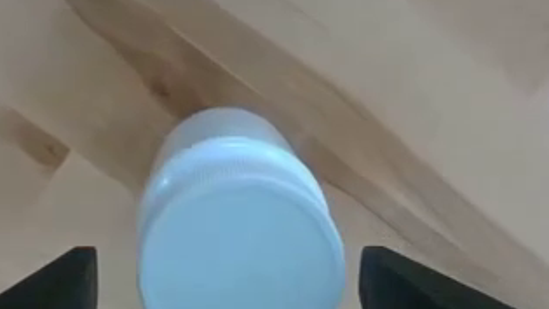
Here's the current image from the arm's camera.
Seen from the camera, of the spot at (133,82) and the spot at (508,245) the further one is the spot at (508,245).
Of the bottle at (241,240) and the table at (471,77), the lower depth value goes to the bottle.
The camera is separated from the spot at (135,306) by 6.7 inches.
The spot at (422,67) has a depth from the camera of 6.6 inches.
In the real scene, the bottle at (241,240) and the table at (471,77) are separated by 4.0 inches, point to point.
